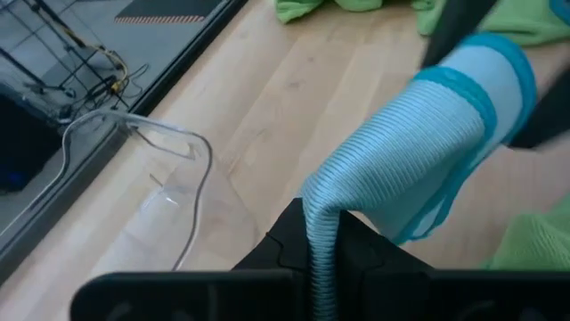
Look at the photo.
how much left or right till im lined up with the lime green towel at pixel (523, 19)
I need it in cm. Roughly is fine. right by 23
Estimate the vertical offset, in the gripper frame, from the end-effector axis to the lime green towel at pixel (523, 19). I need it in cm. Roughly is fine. up by 9
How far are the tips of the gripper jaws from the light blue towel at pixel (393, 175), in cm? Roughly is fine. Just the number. 4
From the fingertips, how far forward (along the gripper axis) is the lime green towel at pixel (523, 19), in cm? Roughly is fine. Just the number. 22
